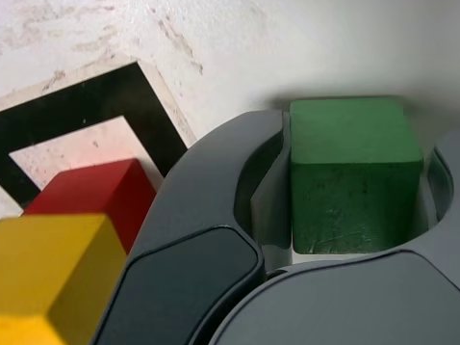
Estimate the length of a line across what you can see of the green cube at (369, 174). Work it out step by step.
Physical span ≈ 3.5 cm
Edge pixels: (290, 177), (421, 173)
Span in the image = √((421 − 290)² + (177 − 173)²) = 131 px
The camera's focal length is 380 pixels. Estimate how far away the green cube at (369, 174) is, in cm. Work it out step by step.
Distance from the camera = focal length × physical span ÷ span in the image = 380 × 3.5 ÷ 131 = 10.2 cm
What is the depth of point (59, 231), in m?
0.131
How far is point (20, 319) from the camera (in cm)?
10.5
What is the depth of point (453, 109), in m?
0.142
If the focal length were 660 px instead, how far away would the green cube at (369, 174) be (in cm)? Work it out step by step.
Distance from the camera = focal length × physical span ÷ span in the image = 660 × 3.5 ÷ 131 = 17.6 cm
